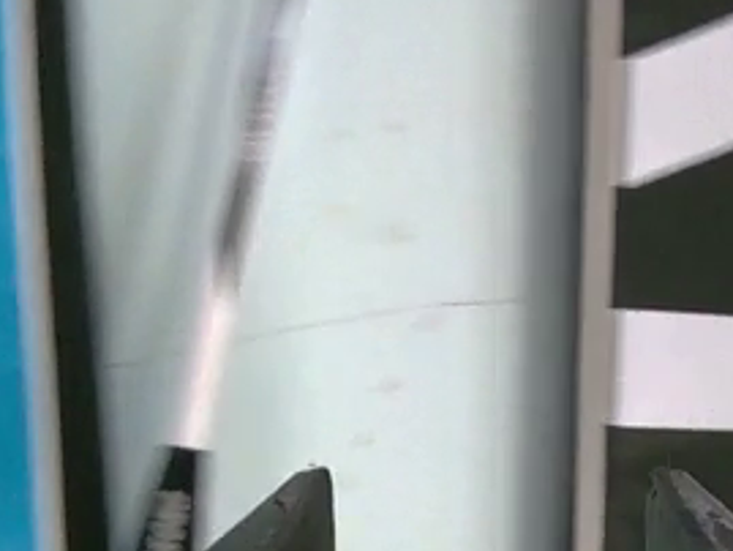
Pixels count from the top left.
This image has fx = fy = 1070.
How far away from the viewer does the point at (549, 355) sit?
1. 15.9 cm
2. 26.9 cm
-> 2
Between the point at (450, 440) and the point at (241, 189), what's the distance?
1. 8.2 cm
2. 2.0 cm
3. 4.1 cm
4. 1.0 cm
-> 1
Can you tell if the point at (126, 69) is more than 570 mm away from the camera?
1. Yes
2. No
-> 2
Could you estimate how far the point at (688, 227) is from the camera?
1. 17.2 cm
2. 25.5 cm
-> 2
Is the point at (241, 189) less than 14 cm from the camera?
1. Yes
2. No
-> 2
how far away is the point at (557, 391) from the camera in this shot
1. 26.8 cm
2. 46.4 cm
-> 1
